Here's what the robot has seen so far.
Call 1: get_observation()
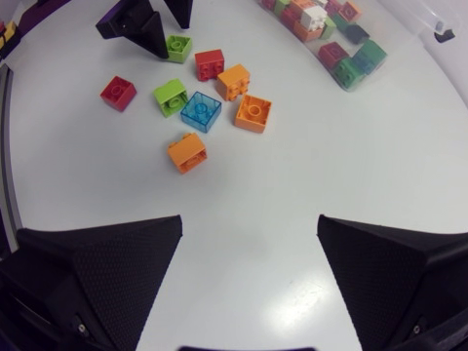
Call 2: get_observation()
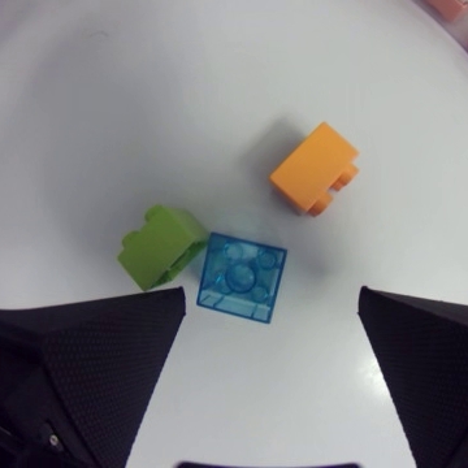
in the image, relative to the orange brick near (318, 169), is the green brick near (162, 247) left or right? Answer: left
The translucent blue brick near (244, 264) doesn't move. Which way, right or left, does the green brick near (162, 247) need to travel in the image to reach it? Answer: right
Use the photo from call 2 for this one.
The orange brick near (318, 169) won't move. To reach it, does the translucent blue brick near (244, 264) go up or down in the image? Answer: up
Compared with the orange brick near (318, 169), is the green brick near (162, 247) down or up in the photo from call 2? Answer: down
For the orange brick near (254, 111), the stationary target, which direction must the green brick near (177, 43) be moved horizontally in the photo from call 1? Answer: right
